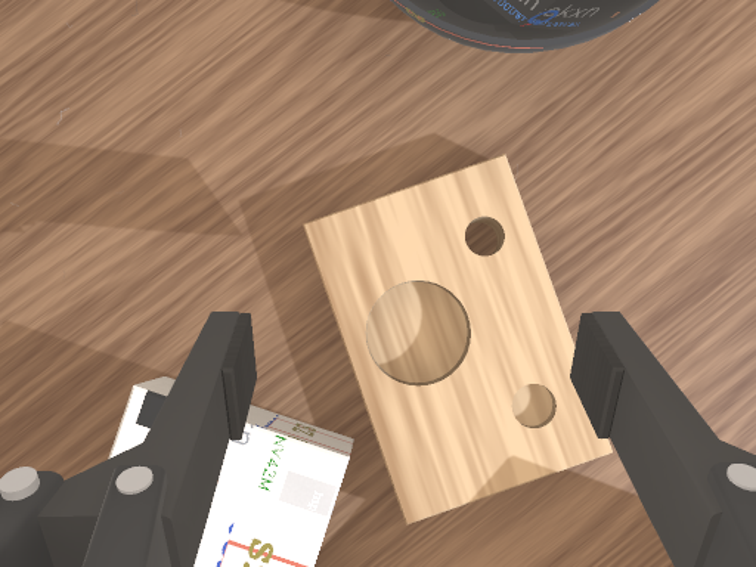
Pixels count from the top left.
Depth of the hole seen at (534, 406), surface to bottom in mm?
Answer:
4 millimeters
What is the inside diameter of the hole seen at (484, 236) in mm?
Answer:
11 millimeters
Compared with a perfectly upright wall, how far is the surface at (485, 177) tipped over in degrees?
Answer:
90 deg
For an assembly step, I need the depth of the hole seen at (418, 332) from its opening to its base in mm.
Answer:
8 millimeters
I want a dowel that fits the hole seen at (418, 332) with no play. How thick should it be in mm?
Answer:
29 millimeters
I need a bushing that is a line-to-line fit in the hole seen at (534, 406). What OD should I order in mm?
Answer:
12 millimeters
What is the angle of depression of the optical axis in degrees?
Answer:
87 deg
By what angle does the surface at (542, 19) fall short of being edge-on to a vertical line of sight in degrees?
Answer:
39 deg
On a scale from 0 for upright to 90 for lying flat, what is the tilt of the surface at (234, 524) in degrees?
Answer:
90 deg
